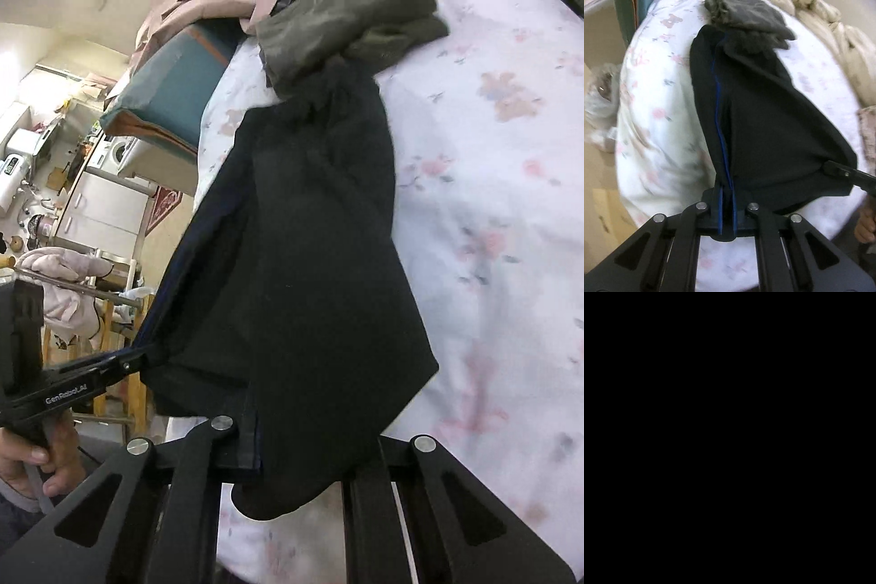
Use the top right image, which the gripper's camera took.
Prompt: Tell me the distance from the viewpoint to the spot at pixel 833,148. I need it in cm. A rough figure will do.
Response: Looks like 17 cm.

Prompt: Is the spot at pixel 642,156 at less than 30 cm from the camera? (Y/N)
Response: Y.

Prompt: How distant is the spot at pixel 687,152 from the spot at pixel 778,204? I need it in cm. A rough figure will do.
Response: approx 15 cm

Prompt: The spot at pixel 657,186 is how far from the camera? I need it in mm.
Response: The camera is 173 mm from the spot at pixel 657,186.

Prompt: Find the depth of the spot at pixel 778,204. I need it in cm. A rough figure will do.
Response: About 18 cm.

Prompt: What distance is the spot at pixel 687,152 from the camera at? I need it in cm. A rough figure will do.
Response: Estimated at 19 cm.

